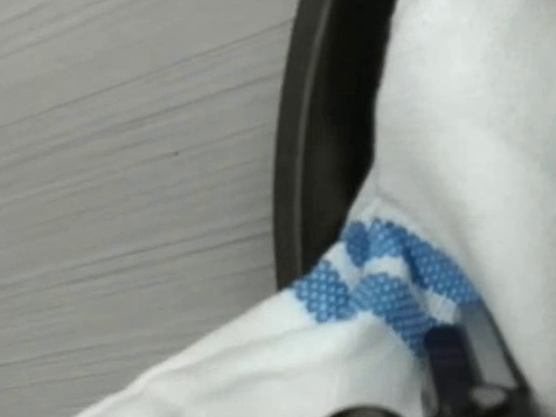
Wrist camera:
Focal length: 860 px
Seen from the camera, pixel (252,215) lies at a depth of 24 centimetres.
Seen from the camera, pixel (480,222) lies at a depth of 15 centimetres.
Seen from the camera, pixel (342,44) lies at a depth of 18 centimetres.
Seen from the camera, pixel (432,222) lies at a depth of 16 centimetres.
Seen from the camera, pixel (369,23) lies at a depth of 18 centimetres.
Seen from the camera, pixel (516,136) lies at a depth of 15 centimetres.
